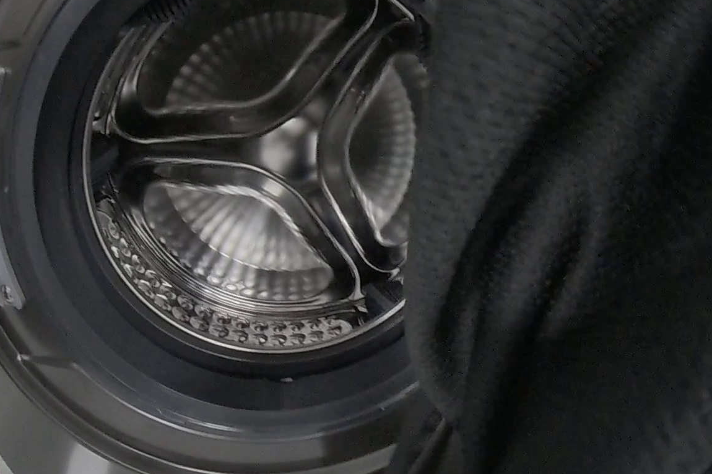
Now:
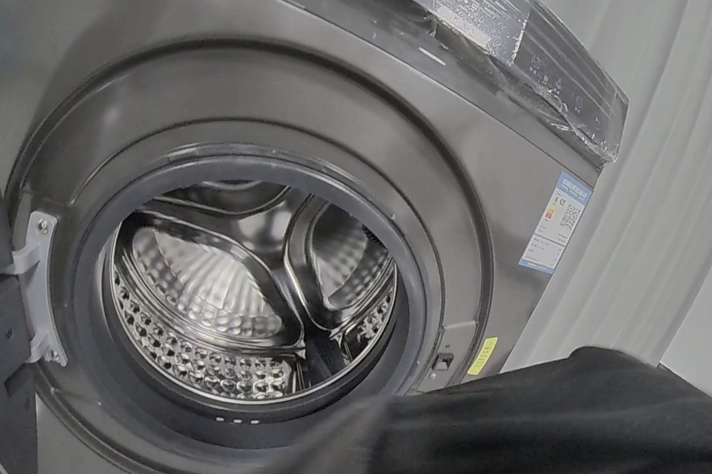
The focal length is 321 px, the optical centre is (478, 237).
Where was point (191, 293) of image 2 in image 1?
[214, 252]
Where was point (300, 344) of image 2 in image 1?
[358, 295]
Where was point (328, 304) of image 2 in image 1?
[382, 239]
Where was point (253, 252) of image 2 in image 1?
[283, 183]
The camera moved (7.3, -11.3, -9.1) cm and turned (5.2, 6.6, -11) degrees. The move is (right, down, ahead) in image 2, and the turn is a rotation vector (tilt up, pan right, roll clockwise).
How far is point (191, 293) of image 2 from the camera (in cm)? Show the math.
Match in image 1: (214, 252)
Lens distortion: too large to triangulate
Estimated depth ≈ 41.1 cm
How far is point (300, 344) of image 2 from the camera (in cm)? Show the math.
Match in image 1: (358, 295)
Lens distortion: too large to triangulate
Estimated depth ≈ 56.9 cm
